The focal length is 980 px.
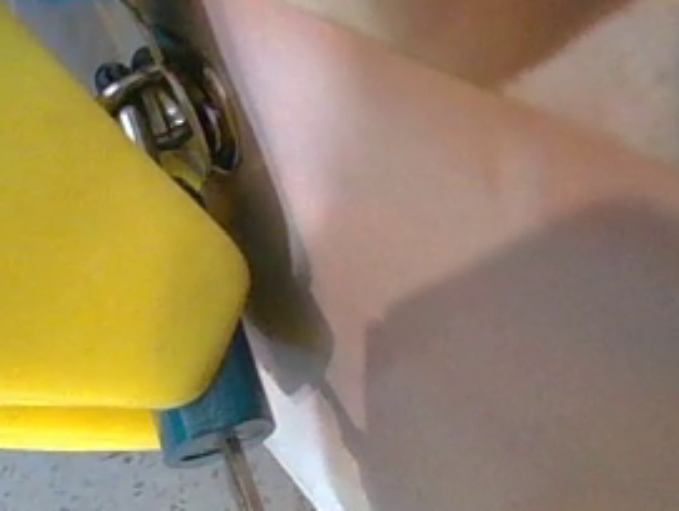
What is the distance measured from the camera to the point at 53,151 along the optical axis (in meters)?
0.077

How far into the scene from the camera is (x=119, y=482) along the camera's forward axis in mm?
231

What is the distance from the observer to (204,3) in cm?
9.2

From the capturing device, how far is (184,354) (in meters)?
0.085

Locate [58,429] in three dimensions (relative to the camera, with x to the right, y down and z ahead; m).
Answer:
(-0.027, 0.017, 0.094)

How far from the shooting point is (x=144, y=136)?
9.6 centimetres

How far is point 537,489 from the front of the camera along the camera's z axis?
6.8 centimetres

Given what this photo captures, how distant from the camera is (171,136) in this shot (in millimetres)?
96

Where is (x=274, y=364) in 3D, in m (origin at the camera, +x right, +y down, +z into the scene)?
(-0.008, 0.013, 0.112)

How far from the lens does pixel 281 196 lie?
0.091 meters

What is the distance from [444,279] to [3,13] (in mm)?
39

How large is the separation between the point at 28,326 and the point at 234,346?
0.83 inches

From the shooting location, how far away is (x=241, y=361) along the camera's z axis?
9.1cm

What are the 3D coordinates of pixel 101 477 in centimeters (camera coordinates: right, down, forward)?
(-5.8, 5.4, 23.5)
